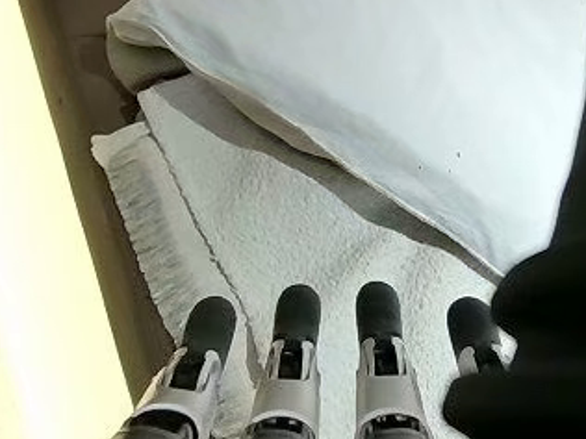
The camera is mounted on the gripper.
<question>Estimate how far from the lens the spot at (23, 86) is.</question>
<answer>70.4 cm</answer>
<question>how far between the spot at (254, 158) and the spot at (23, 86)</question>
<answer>37.3 cm</answer>
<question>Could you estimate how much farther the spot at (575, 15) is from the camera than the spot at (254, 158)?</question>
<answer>33.6 cm</answer>
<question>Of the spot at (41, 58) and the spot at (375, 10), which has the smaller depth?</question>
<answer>the spot at (375, 10)</answer>
